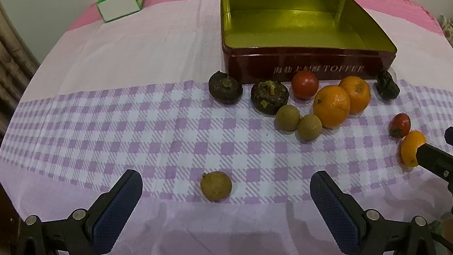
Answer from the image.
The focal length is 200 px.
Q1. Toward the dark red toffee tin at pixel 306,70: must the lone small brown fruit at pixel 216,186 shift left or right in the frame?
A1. right

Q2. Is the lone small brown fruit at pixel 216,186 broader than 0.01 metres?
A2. yes

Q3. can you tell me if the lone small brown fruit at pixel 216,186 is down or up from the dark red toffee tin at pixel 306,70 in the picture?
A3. down

